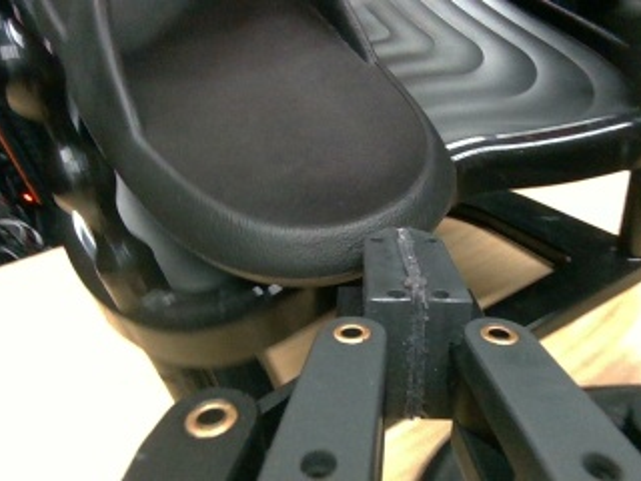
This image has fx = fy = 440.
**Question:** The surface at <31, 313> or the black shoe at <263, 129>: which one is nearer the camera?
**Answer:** The black shoe at <263, 129>

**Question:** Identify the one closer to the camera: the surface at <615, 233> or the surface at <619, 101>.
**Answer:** The surface at <619, 101>

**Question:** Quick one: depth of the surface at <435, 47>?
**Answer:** ~0.235 m

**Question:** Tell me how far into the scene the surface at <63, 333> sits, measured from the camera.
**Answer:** ~0.327 m

